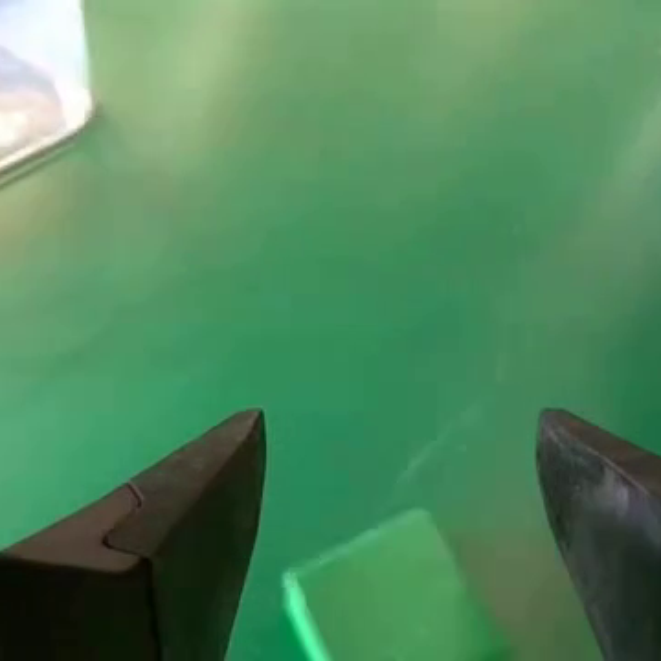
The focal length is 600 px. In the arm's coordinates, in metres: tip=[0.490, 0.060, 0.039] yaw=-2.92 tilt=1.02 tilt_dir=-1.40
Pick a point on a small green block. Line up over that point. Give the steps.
Small green block: at (377, 588)
Going straight down, the gripper lands at: (381, 524)
Error right in the picture ≈ -0.004 m
Error up in the picture ≈ -0.023 m
Picture right, in the arm's axes = (cos(yaw), sin(yaw)) = (cos(-2.92), sin(-2.92)) = (-0.976, -0.220)
Picture up, in the arm's axes = (-sin(yaw), cos(yaw)) = (0.220, -0.976)
Move = error right * picture right + error up * picture up = -0.004 * (-0.976, -0.220) + (-0.023) * (0.220, -0.976) = (-0.001, 0.023) m
Target = tip + move = (0.490, 0.060) + (-0.001, 0.023) = (0.489, 0.083) m
Length of the move = sqrt((-0.001)^2 + 0.023^2) = 0.023 m
Lined up before moving (within 0.02 m)? 0.023 >= 0.02, so no
